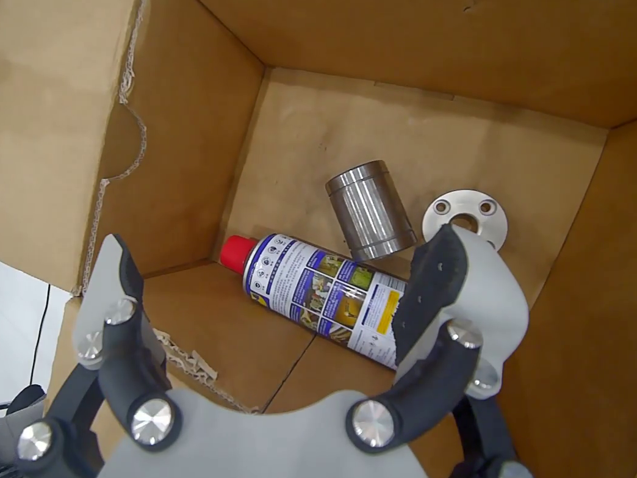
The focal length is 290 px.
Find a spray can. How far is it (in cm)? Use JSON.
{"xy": [324, 301], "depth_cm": 22.1}
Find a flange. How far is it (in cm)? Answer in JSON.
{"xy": [464, 218], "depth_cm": 23.2}
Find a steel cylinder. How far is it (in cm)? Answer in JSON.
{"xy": [369, 210], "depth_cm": 21.8}
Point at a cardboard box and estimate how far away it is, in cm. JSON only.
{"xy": [190, 124], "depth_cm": 23.4}
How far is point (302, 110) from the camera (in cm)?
28.6
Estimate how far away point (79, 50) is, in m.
0.175
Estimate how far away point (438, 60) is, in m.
0.188
